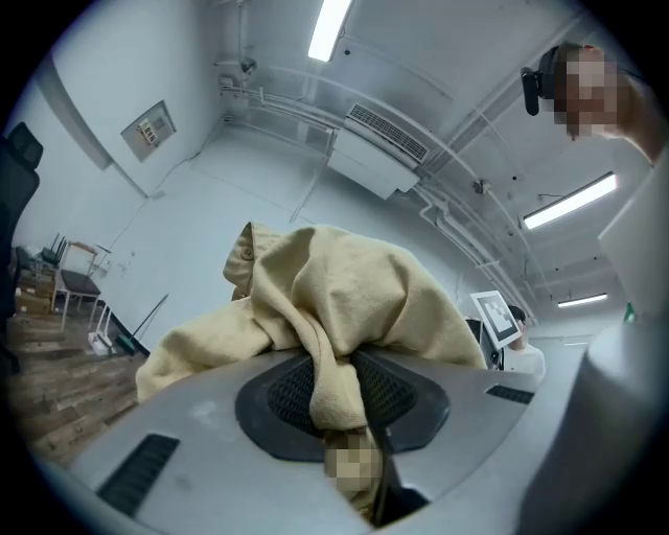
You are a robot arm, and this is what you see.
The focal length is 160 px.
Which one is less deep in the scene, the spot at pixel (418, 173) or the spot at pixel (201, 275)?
Going with the spot at pixel (201, 275).
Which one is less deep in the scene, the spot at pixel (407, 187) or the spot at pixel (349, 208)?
Going with the spot at pixel (407, 187).
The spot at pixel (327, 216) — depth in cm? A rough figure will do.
178 cm from the camera.
